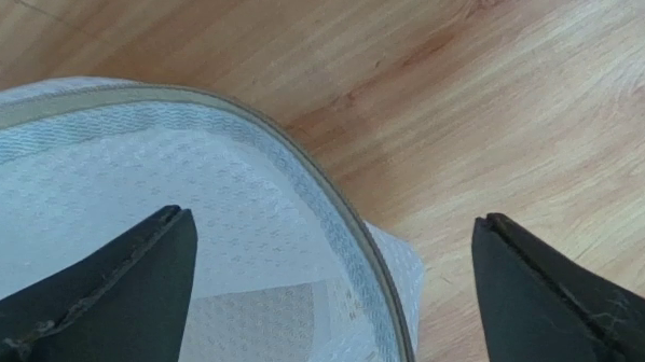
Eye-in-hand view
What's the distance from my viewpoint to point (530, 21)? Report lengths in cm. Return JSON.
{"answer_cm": 21}
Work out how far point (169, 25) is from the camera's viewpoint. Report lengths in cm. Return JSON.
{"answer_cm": 23}
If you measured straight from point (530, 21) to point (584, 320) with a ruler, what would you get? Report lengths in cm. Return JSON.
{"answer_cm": 15}
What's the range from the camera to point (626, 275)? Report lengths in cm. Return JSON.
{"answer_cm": 24}
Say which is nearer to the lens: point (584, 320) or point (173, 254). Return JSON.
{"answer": "point (584, 320)"}
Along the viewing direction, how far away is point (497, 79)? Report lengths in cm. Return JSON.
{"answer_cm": 22}
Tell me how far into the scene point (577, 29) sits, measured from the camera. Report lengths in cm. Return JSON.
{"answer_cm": 21}
